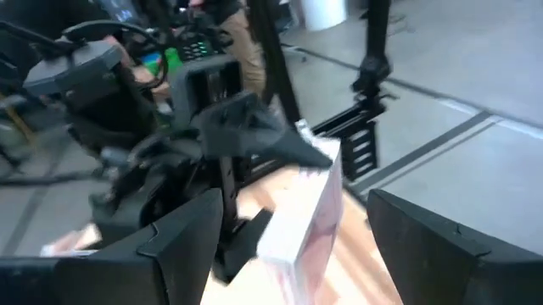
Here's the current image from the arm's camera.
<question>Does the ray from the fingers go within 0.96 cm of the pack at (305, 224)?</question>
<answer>no</answer>
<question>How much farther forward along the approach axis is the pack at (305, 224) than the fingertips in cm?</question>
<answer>1.5</answer>
